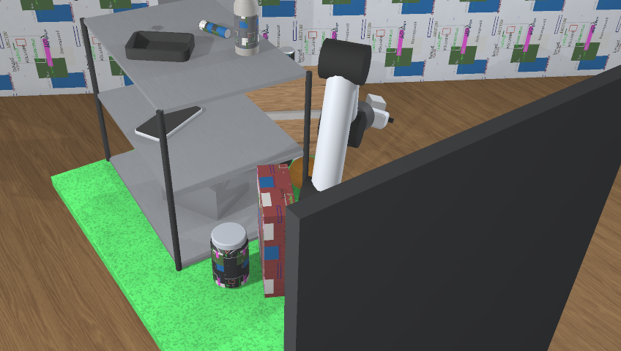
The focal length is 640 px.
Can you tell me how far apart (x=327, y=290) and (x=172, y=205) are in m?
0.64

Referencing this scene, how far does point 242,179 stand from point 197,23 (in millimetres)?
349

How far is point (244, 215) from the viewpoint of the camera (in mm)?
1405

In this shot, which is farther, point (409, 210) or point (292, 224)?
point (409, 210)

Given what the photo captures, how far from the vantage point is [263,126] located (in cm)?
136.9

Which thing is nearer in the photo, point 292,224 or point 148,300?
point 292,224

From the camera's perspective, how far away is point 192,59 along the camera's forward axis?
3.992 ft

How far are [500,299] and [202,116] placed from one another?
78.2 cm

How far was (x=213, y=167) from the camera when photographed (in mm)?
1241

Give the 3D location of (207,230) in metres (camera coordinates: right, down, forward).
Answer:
(-0.218, 0.117, 1.360)

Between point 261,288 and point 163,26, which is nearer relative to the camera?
point 261,288

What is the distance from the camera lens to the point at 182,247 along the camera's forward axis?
51.82 inches

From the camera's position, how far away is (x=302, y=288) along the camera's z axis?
566 mm

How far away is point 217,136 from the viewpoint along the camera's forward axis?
52.39 inches

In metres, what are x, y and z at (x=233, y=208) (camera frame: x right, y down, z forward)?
(-0.171, 0.074, 1.422)

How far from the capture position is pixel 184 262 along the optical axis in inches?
50.41

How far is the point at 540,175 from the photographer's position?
739mm

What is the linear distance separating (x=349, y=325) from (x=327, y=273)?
0.10 m

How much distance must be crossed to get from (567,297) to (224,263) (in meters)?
0.60

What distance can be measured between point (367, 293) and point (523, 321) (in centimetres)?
42.3

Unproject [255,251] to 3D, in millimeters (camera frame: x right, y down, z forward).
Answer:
(-113, 157, 1327)

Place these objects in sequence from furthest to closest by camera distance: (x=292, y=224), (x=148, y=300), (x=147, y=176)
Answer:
(x=147, y=176), (x=148, y=300), (x=292, y=224)

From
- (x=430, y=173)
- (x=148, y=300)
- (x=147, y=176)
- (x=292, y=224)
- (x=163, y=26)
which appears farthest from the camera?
(x=147, y=176)
